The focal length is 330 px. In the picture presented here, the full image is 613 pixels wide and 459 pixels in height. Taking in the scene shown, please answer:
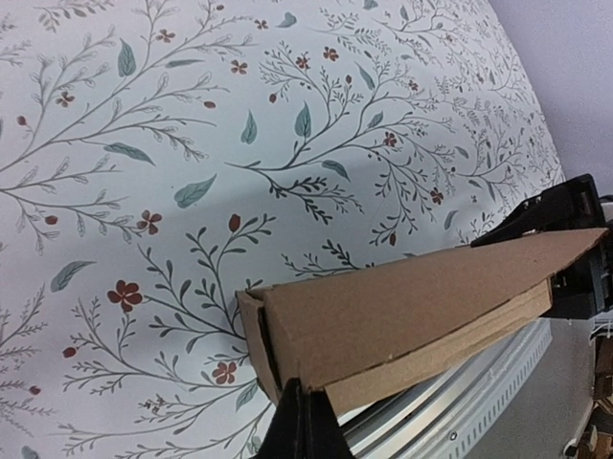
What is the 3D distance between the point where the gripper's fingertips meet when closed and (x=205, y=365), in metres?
0.114

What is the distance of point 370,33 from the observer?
0.301 metres

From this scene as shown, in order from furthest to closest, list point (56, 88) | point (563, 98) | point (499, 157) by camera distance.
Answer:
1. point (563, 98)
2. point (499, 157)
3. point (56, 88)

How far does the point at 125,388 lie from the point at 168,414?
3.0cm

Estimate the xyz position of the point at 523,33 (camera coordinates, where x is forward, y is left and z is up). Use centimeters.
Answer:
(53.0, -49.3, 42.7)

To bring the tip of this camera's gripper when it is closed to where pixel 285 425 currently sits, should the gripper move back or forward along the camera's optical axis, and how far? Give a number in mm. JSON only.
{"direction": "back", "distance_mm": 26}

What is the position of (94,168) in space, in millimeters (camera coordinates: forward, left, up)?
(169, 127, 34)

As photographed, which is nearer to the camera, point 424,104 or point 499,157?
point 424,104

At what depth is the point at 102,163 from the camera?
17.2 cm

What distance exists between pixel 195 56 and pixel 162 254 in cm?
14.5

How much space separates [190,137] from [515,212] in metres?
0.245

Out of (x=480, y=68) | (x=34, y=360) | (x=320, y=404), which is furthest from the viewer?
(x=480, y=68)

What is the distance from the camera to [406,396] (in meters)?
0.253

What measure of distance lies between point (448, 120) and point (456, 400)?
30.6 centimetres

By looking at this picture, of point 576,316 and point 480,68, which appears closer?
point 576,316

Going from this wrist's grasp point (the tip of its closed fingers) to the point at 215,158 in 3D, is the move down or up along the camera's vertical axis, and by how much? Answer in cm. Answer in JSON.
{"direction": "up", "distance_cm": 9.6}

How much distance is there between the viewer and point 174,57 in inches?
7.97

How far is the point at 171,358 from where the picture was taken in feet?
0.571

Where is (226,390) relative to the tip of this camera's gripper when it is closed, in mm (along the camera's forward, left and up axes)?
(93, 49, -53)

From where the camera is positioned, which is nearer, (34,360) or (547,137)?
(34,360)

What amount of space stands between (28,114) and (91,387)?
0.575 ft

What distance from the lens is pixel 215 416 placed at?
0.178m

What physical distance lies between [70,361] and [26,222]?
8.6cm

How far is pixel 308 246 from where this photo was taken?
228 millimetres

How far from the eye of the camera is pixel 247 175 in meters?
0.216

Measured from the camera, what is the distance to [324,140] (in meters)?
0.249

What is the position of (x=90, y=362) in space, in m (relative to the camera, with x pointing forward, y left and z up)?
(0.151, 0.124, -0.081)
